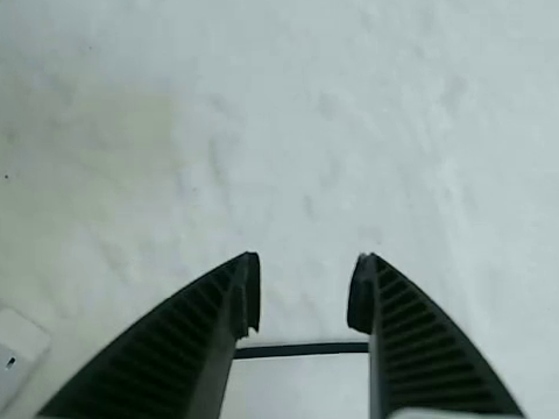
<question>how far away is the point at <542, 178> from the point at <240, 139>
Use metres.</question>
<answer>Approximately 0.127 metres</answer>
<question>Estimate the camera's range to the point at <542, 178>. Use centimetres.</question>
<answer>Approximately 22.1 centimetres</answer>
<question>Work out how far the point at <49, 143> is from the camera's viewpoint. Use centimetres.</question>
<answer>Approximately 23.5 centimetres</answer>
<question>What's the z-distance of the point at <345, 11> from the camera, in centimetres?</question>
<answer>Approximately 21.0 centimetres</answer>
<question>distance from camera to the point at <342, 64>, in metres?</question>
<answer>Approximately 0.216 metres</answer>
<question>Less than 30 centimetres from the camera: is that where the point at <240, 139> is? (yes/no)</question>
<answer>Yes</answer>
